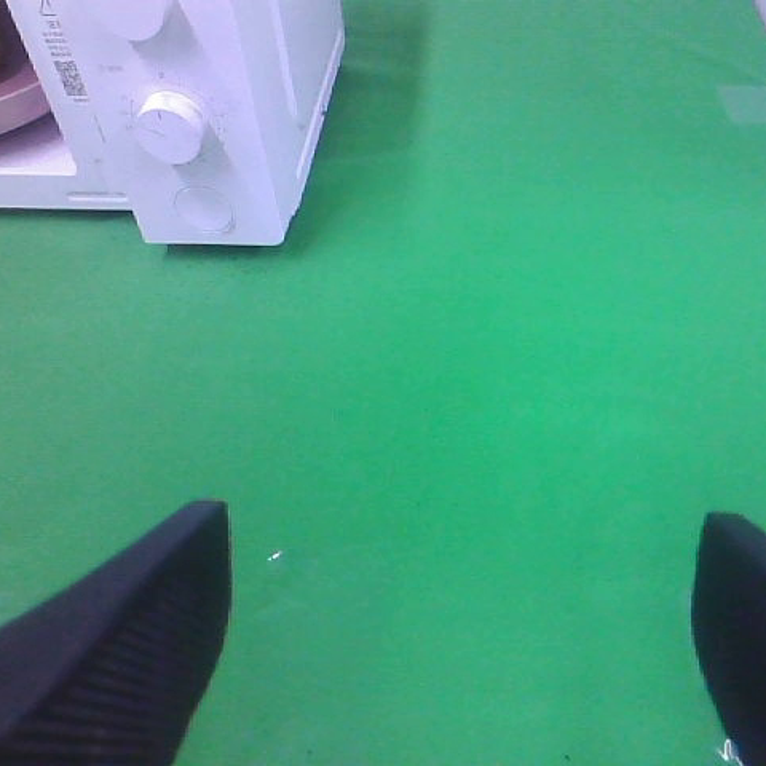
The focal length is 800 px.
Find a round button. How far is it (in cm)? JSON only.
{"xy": [171, 126], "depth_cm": 44.9}
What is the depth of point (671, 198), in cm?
57.4
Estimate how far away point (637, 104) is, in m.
0.66
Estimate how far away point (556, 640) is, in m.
0.36
